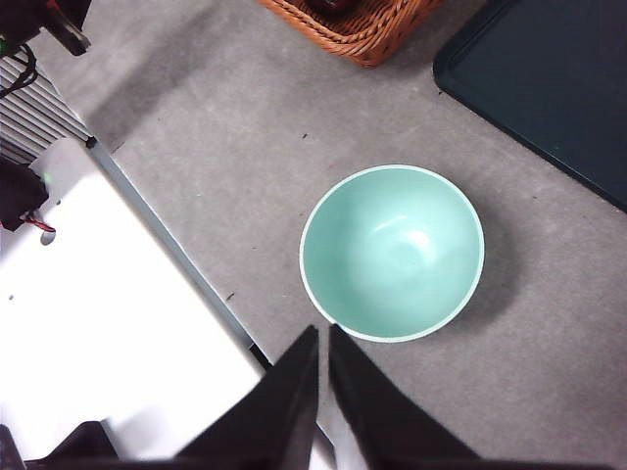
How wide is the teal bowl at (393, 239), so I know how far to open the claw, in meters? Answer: About 0.116 m
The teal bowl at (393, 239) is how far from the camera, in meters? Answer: About 0.339 m
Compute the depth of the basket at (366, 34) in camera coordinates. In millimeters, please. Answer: About 337 mm
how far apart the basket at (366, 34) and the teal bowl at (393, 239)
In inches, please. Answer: About 6.2 in
